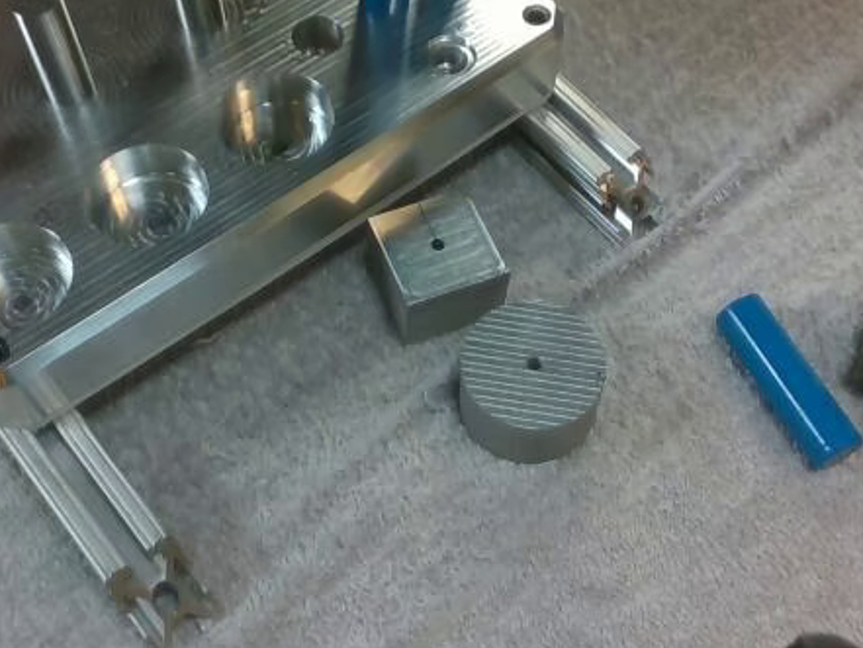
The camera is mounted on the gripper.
[request] After a horizontal flip of the picture, would the round grey disc sit further to the left or right than the blue cylinder @ x=803, y=404? Format: JSON
[reply] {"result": "right"}
[request] For someone standing across from the camera and looking straight back at it, is the round grey disc to the left or right of the blue cylinder @ x=803, y=404? Format: JSON
[reply] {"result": "right"}
